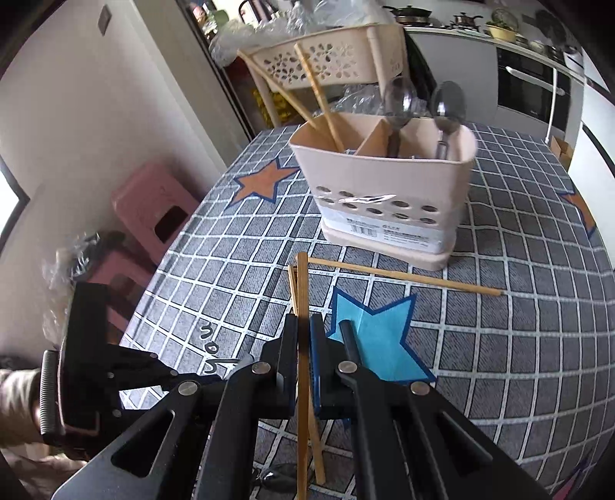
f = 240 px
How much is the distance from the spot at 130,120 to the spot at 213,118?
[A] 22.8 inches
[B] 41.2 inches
A
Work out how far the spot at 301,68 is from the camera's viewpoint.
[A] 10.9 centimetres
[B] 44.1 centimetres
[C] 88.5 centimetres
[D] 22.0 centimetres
B
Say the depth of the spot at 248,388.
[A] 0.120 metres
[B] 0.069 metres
B
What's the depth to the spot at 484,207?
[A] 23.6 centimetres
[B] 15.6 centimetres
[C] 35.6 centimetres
A
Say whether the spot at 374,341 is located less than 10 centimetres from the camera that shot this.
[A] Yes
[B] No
B
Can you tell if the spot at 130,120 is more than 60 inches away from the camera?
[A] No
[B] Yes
A
